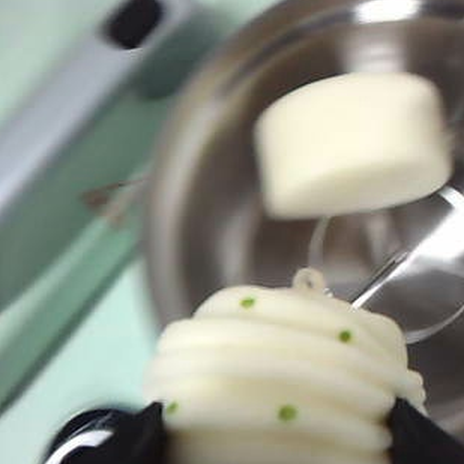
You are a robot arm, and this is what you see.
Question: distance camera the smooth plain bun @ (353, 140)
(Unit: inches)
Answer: 8.2 in

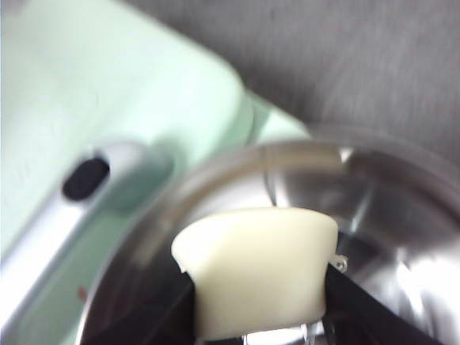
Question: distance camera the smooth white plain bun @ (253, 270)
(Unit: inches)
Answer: 4.0 in

